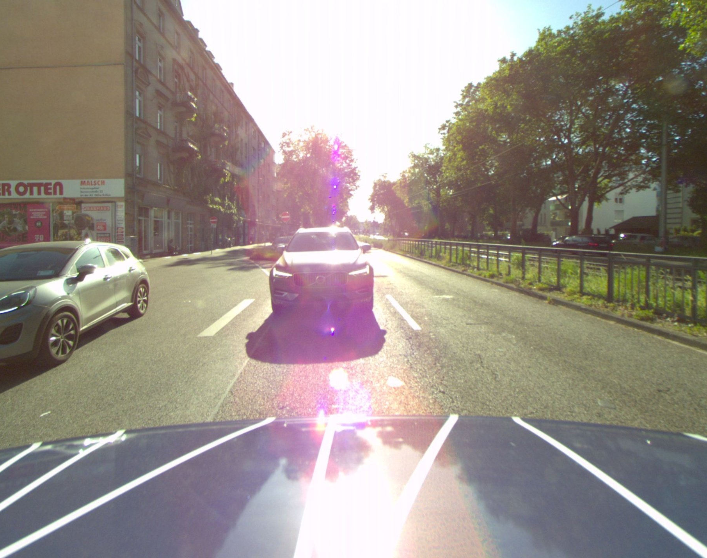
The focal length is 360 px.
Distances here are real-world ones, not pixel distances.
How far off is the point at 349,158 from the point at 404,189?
51.3 ft

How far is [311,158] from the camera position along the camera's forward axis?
5444 cm

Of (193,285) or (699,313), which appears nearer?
(699,313)

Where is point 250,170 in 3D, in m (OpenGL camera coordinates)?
(-14.40, 15.15, -47.21)

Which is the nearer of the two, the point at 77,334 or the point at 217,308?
the point at 77,334

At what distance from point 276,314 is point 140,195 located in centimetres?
1874

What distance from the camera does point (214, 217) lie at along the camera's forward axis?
2795cm

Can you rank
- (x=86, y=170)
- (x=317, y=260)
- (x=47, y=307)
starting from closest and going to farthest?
(x=47, y=307)
(x=317, y=260)
(x=86, y=170)

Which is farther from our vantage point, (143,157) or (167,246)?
(167,246)

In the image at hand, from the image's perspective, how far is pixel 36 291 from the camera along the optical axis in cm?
440

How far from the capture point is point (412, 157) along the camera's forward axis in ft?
220

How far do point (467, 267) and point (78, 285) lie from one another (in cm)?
1199

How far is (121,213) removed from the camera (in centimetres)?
1875

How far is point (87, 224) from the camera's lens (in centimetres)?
1880

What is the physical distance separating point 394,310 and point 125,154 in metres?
19.0

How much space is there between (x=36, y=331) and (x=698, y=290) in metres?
8.27

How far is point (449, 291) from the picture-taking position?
9.62 meters

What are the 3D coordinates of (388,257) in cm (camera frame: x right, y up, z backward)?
(207, 136, -2174)

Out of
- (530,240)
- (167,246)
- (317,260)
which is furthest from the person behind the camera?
(530,240)

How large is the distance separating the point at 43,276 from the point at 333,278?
15.9 feet

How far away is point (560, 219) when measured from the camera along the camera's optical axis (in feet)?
207

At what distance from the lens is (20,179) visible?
1875 cm

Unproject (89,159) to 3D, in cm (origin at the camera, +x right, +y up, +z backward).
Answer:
(-1481, 663, -1843)
